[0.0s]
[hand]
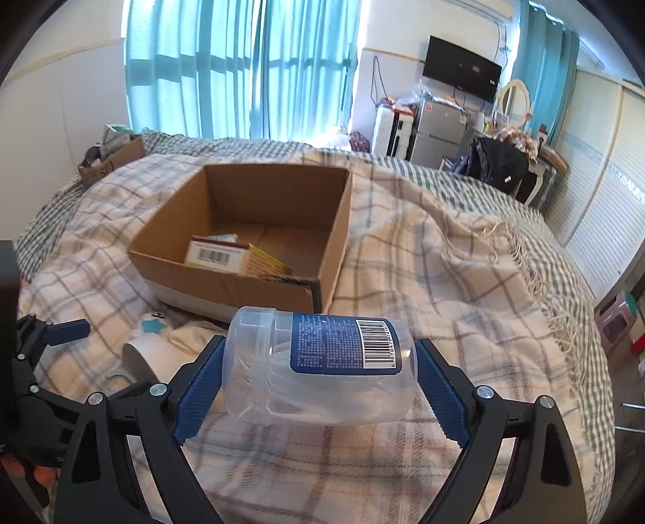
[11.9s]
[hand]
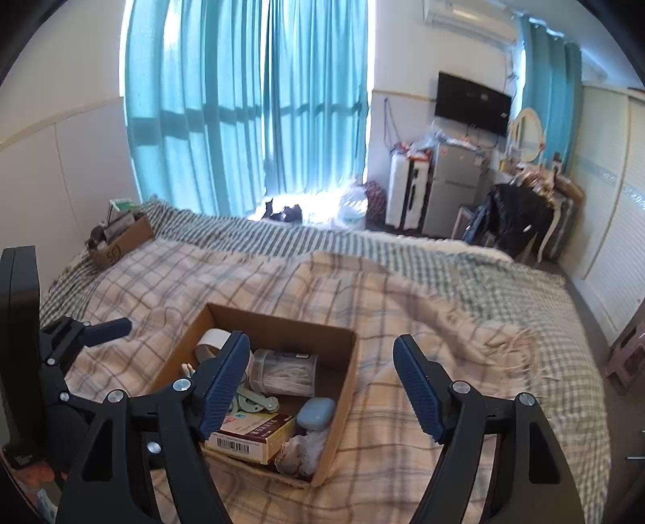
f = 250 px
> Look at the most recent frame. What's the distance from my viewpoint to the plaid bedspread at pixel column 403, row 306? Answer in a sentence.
From where the picture was taken, the plaid bedspread at pixel column 403, row 306 is about 42 cm away.
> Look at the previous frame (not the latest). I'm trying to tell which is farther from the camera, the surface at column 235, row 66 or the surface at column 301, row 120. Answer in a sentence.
Given the surface at column 235, row 66 and the surface at column 301, row 120, the farther one from the lens is the surface at column 301, row 120.
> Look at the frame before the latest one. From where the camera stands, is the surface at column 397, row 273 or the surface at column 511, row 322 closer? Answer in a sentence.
The surface at column 397, row 273 and the surface at column 511, row 322 differ in depth, and the closer of them is the surface at column 511, row 322.
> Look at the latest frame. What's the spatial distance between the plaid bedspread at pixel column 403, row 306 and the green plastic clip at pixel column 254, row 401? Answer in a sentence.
The vector from the plaid bedspread at pixel column 403, row 306 to the green plastic clip at pixel column 254, row 401 has a length of 29 cm.
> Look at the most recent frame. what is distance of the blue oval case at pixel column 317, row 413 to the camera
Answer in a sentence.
The blue oval case at pixel column 317, row 413 is at a depth of 27 cm.
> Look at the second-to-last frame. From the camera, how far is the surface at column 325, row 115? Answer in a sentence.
The estimated depth of the surface at column 325, row 115 from the camera is 208 cm.
